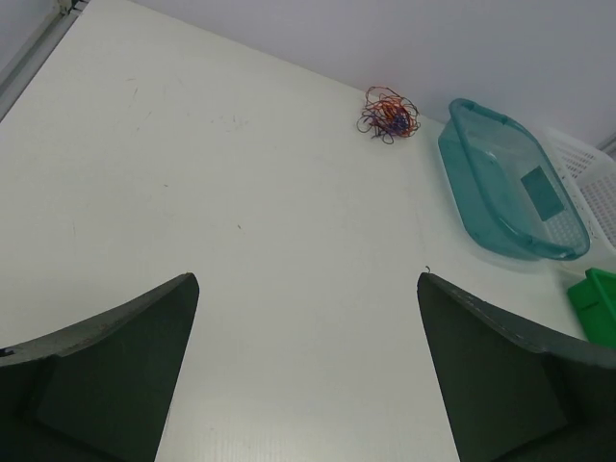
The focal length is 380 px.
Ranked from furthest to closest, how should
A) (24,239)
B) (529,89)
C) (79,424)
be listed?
(529,89)
(24,239)
(79,424)

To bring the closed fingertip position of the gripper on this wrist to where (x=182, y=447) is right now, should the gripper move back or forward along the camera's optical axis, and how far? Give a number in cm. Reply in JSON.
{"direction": "forward", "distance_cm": 19.9}

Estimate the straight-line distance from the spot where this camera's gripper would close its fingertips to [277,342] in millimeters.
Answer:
302

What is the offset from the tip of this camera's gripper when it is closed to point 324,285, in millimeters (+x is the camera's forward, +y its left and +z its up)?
(351, -40, -40)

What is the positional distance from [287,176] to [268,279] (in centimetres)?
19.0

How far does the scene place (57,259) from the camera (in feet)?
1.307

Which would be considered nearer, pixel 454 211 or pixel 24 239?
pixel 24 239

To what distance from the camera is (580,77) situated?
2.462ft

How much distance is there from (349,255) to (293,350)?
17.3 cm

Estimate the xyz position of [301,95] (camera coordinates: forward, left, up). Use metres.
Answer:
(0.721, -0.012, 0.288)

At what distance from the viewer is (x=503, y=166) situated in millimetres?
848

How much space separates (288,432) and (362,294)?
0.674ft

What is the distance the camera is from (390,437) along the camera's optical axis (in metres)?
0.421

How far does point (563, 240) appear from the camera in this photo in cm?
69.2

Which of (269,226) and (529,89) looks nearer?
(269,226)

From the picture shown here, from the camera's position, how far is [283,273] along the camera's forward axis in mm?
487

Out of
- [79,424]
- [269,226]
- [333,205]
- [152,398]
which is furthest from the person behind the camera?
[333,205]

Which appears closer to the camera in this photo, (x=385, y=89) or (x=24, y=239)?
(x=24, y=239)

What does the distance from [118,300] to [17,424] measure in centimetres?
36.8

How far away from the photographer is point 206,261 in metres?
0.457

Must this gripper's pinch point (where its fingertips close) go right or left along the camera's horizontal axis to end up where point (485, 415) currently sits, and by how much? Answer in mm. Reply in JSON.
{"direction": "right", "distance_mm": 49}

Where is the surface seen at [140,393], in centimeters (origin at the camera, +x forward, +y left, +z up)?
(10.1, 4.2, -4.0)

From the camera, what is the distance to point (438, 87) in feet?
2.599

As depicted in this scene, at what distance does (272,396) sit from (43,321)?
24.0 cm

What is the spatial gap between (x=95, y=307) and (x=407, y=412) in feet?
1.227

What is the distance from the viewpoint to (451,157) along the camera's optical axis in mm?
730

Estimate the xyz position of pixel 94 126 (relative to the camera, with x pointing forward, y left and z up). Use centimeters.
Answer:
(50.9, 27.4, 16.1)
